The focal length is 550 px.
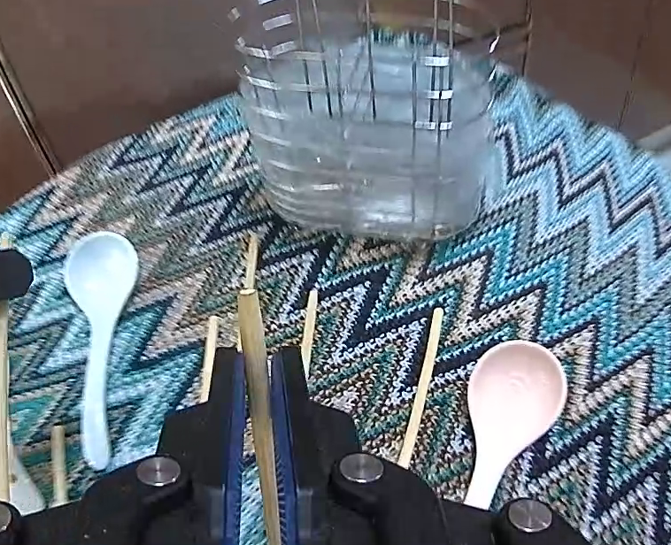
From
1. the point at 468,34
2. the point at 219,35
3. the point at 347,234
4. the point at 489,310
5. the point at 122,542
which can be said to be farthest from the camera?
the point at 468,34

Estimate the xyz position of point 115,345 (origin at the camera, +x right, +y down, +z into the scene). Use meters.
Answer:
(-0.128, 0.045, 0.301)

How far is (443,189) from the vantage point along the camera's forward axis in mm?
300

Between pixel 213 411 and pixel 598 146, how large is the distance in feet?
1.264

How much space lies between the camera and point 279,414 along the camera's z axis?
0.326ft

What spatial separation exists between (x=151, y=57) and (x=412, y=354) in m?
0.327

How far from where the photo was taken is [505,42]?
601 millimetres

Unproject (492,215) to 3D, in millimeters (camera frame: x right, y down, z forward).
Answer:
(105, -36, 350)

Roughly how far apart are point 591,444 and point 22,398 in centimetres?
31.6

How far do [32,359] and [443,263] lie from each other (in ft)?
0.851

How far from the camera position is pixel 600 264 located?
320mm

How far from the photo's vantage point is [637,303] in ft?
0.984

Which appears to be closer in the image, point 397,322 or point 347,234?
point 397,322

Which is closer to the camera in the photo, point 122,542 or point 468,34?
point 122,542

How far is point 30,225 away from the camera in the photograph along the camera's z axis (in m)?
0.364

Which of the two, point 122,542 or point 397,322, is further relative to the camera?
point 397,322

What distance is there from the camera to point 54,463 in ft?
0.824

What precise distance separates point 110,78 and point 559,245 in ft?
1.236

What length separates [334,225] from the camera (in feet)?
1.117

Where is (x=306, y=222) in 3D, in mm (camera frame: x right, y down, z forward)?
(-18, -32, 347)

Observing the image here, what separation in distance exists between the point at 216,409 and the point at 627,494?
0.767ft

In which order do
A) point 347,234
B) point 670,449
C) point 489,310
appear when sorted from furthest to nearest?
point 347,234 > point 489,310 > point 670,449

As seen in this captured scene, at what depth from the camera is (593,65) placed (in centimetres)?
71.5
